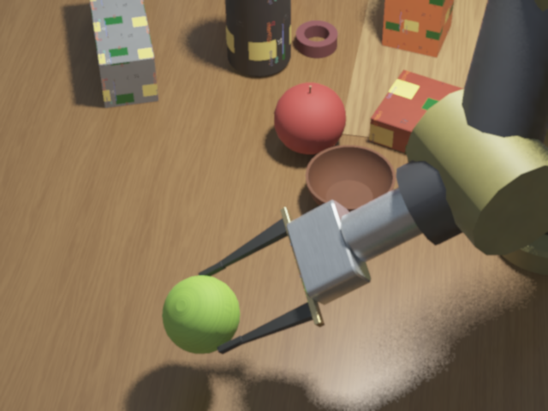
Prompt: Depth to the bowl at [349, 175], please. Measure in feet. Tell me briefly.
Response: About 4.7 feet from the camera.

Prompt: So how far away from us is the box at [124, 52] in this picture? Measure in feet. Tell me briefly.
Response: Estimated at 4.9 feet.

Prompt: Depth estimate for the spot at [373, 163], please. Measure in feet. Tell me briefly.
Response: 4.7 feet, roughly.

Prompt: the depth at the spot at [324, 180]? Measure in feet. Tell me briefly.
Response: Its depth is about 4.7 feet.

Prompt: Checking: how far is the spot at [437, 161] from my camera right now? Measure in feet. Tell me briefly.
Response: Looks like 3.5 feet.

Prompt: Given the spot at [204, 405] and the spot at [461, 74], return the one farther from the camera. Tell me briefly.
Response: Looks like the spot at [461, 74].

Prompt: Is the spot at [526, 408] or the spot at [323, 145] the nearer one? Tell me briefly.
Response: Looks like the spot at [526, 408].

